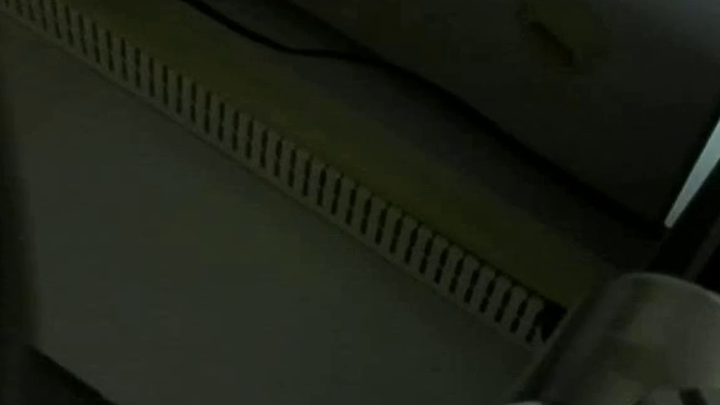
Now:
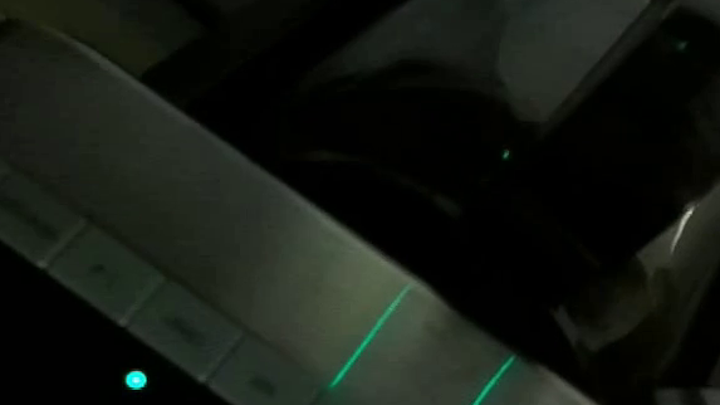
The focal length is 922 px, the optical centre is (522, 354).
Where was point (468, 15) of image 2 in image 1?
out of view
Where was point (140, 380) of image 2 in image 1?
out of view
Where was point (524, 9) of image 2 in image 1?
out of view
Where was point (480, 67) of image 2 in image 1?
out of view
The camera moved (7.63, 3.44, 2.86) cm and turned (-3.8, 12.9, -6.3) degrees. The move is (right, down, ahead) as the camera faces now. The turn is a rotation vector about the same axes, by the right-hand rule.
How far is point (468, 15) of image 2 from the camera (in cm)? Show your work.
Same point in image 1: out of view, so can't triangulate
Depth: about 27.0 cm
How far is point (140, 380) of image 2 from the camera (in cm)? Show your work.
Same point in image 1: out of view, so can't triangulate
Depth: about 14.7 cm
